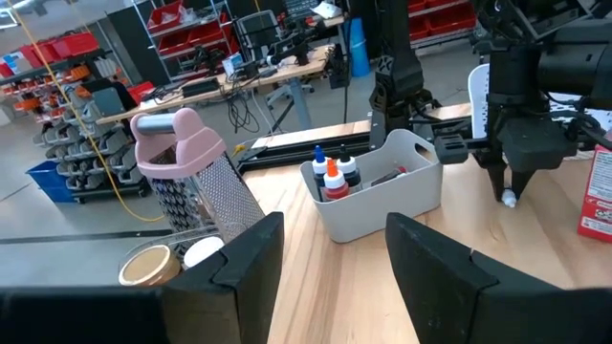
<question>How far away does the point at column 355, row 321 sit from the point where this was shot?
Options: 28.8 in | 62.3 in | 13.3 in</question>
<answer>13.3 in</answer>
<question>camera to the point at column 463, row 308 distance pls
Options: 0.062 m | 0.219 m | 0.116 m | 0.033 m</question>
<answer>0.062 m</answer>
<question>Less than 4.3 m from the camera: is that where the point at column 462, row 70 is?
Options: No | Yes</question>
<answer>Yes</answer>
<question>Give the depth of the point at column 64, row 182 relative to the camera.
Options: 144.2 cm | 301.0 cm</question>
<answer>301.0 cm</answer>
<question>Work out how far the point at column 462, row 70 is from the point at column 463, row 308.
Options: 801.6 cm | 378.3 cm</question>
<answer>378.3 cm</answer>
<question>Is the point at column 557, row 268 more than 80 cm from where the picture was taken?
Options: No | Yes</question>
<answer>No</answer>
